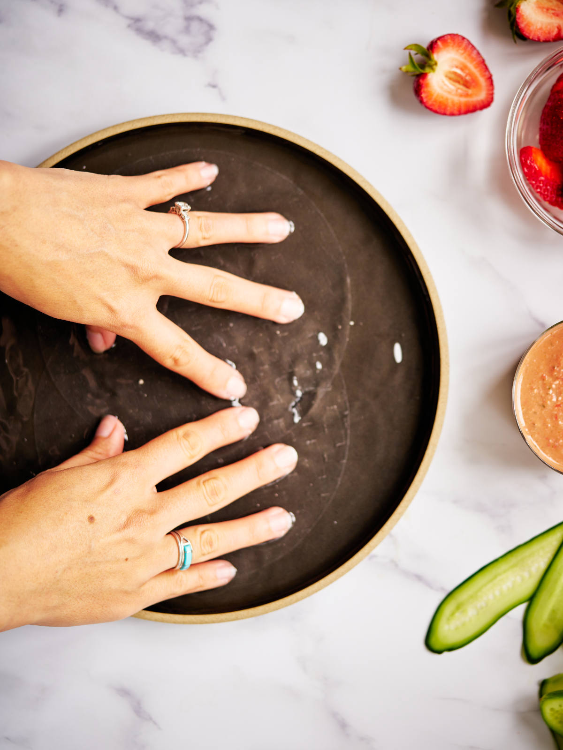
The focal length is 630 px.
What size is the silver ring with diamond at [184, 217] along its longest edge? Answer: Approx. 23mm
How long would a straight line from the silver ring with diamond at [184, 217] to the beige rim of dish at [437, 315] be? Answer: Approx. 141mm
Grasp planning: width of the beige rim of dish at [437, 315]? Answer: Approx. 239mm
how wide the halved strawberry at [450, 76] is? Answer: Approx. 42mm
